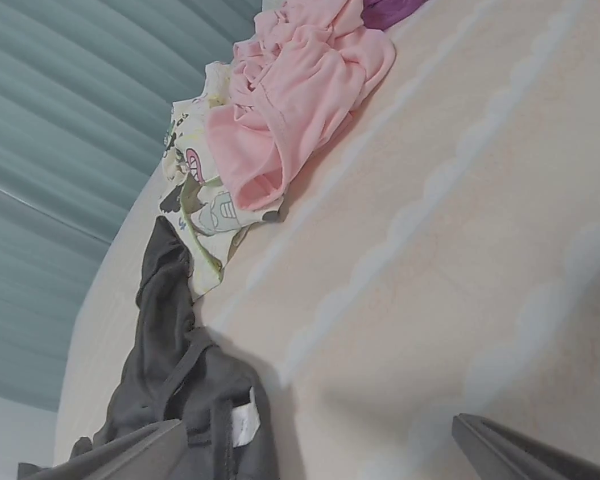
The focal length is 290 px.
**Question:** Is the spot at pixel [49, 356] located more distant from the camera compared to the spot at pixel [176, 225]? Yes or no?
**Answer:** yes

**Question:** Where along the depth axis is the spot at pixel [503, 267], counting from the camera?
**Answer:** 10.0cm

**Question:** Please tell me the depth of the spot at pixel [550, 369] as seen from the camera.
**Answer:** 7.1cm

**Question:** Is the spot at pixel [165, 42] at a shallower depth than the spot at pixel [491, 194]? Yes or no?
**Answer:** no

